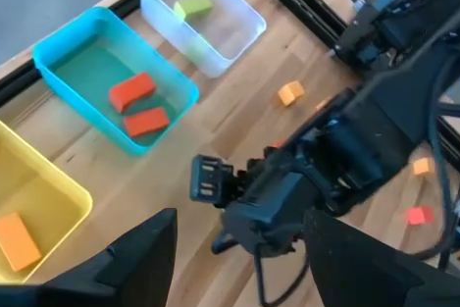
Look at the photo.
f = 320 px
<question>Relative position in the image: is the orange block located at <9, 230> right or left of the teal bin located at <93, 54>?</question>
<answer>left</answer>
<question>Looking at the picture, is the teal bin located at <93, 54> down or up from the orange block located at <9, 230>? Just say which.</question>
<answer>up</answer>
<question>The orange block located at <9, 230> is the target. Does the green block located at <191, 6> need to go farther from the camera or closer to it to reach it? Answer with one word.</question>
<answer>closer</answer>
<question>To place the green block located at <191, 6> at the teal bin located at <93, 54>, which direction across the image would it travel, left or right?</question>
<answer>left</answer>
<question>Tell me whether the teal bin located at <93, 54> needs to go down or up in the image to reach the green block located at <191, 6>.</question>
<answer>up</answer>
